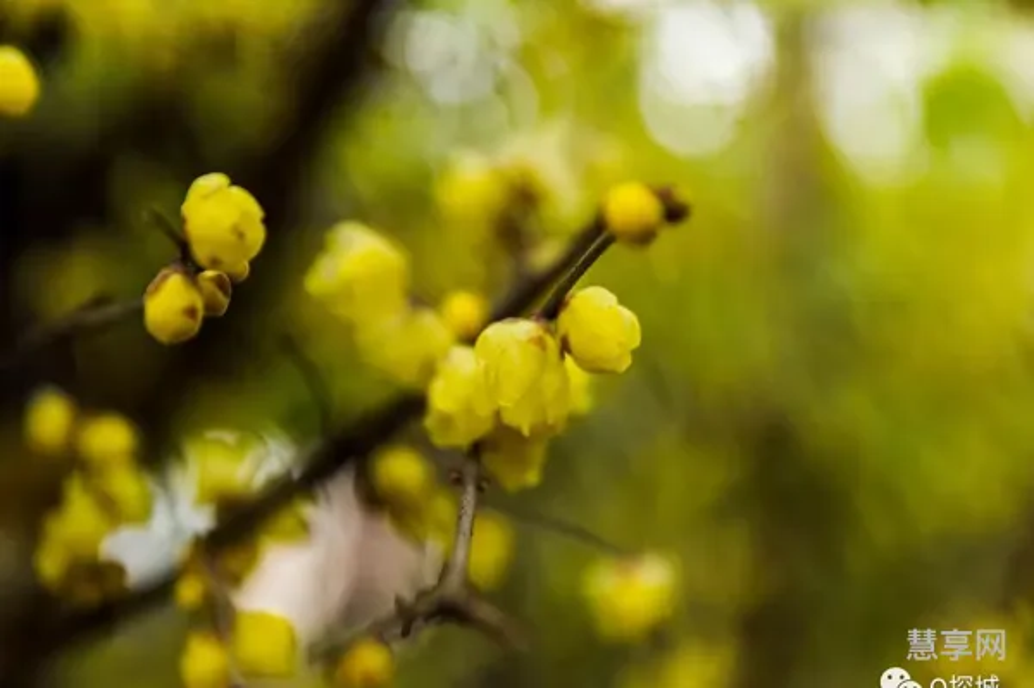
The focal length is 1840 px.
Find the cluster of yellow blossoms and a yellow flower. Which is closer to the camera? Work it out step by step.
Cluster of yellow blossoms: pixel (87, 494), depth ≈ 40.6 cm
Yellow flower: pixel (524, 375), depth ≈ 31.8 cm
Depths: 31.8 < 40.6
Answer: yellow flower
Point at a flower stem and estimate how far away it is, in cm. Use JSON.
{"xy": [574, 278], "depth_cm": 31.5}
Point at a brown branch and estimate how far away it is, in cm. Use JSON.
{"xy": [447, 587], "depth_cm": 31.2}
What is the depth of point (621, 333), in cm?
32.0
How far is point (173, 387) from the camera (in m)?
0.562
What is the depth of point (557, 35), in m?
0.591
